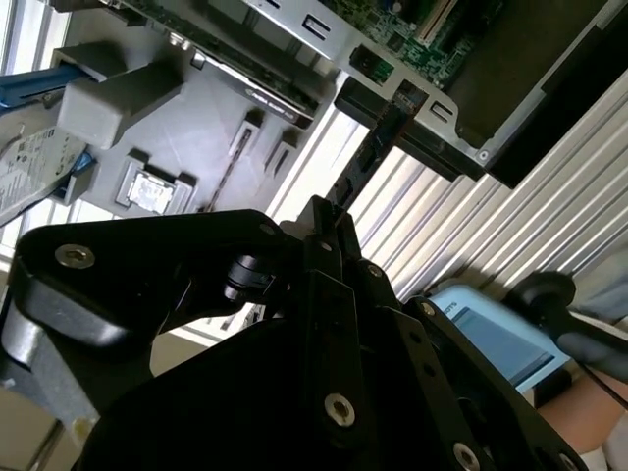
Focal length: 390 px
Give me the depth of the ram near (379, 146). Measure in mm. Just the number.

139

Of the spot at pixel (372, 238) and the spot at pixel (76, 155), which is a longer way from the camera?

spot at pixel (372, 238)

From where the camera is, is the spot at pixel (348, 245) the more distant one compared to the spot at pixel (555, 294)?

Nope

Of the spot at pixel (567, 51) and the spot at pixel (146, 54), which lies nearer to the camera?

spot at pixel (567, 51)

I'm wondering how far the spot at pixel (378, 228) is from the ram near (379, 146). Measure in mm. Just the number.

277

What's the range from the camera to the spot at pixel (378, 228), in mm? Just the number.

411

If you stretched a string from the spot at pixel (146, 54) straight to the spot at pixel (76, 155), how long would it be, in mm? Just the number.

107

